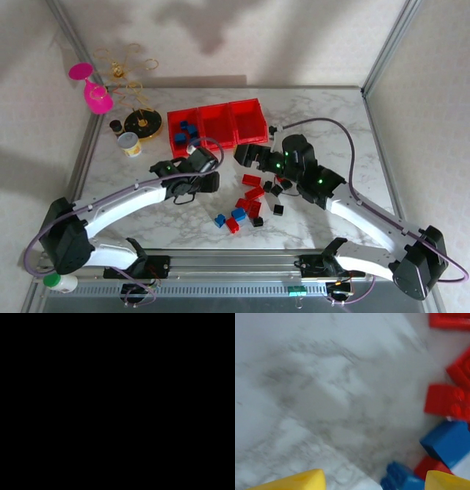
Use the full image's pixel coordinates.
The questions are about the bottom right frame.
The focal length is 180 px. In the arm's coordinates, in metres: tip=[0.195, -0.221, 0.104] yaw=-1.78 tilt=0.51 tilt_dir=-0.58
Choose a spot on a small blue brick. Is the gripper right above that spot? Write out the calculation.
Small blue brick: pixel (402, 487)
Spot straight below the gripper: (358, 447)
Gap right in the image ≈ 0.033 m
Gap up in the image ≈ -0.027 m
Image right, in the arm's axes = (cos(yaw), sin(yaw)) = (cos(-1.78), sin(-1.78)) = (-0.208, -0.978)
Image up, in the arm's axes = (-sin(yaw), cos(yaw)) = (0.978, -0.208)
Move = gap right × image right + gap up × image up = 0.033 × (-0.208, -0.978) + (-0.027) × (0.978, -0.208) = (-0.033, -0.027) m
Target = tip + move = (0.195, -0.221) + (-0.033, -0.027) = (0.162, -0.248) m
Length of the move = √((-0.033)² + (-0.027)²) = 0.043 m
Lined up (within 0.02 m)? 0.043 ≥ 0.02, so no
